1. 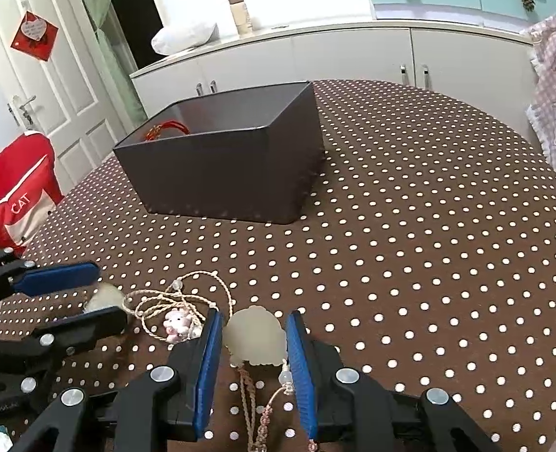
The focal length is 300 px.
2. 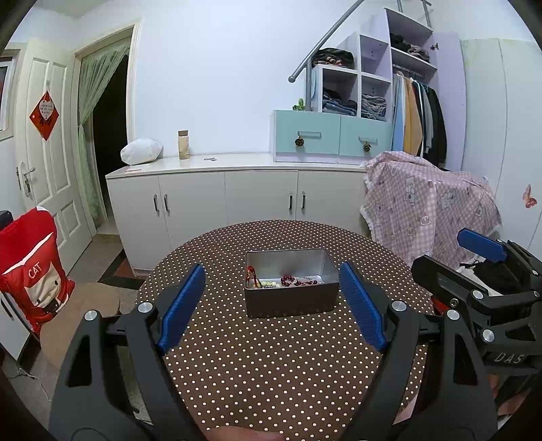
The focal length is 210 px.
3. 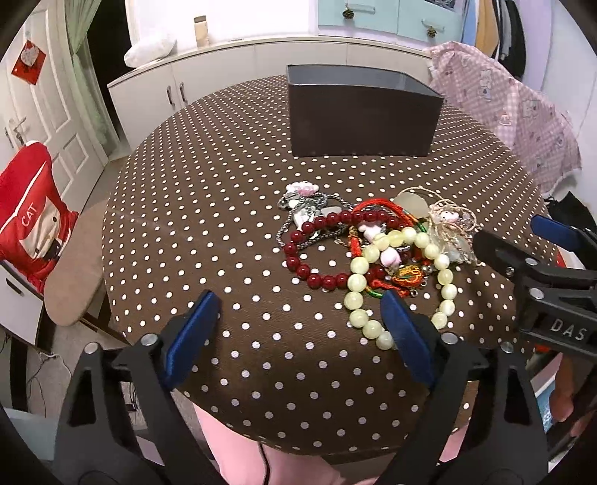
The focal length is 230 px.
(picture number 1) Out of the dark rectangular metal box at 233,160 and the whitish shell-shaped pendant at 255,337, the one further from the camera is the dark rectangular metal box.
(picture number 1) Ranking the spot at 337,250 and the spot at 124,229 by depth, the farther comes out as the spot at 124,229.
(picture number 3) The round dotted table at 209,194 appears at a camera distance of 6.7 inches.
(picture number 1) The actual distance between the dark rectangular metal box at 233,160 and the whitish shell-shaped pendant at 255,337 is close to 4.0 inches.
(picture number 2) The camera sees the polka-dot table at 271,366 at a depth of 8.4 inches.
